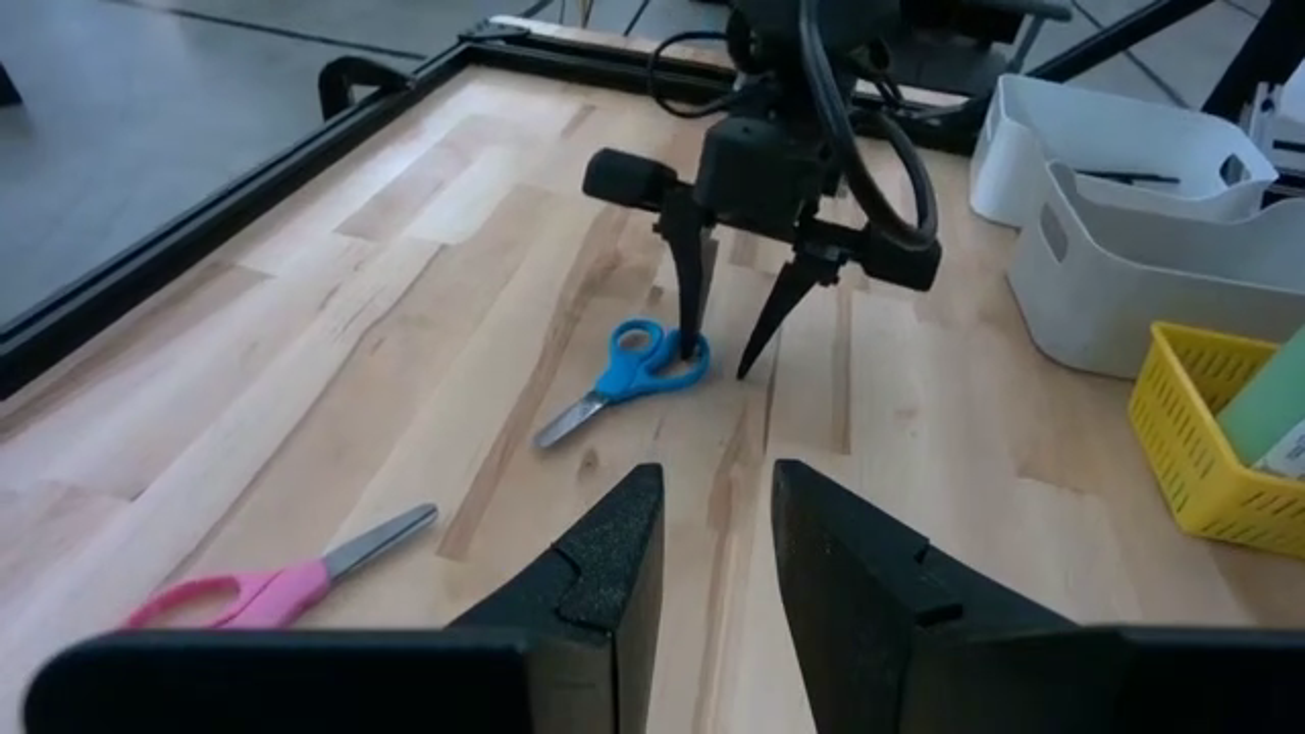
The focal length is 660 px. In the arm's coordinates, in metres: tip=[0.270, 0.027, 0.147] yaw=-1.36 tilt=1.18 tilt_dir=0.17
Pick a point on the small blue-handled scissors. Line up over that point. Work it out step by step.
Small blue-handled scissors: at (627, 376)
Going straight down, the gripper lands: below the image
Error right in the image ≈ -0.012 m
Error up in the image ≈ 0.199 m
Image right, in the arm's axes = (cos(yaw), sin(yaw)) = (cos(-1.36), sin(-1.36)) = (0.209, -0.978)
Image up, in the arm's axes = (-sin(yaw), cos(yaw)) = (0.978, 0.209)
Move = error right × image right + error up × image up = -0.012 × (0.209, -0.978) + 0.199 × (0.978, 0.209) = (0.192, 0.053) m
Target = tip + move = (0.270, 0.027) + (0.192, 0.053) = (0.462, 0.080) m
Length of the move = √(0.192² + 0.053²) = 0.199 m
Lined up already (within 0.02 m)? 0.199 ≥ 0.02, so no
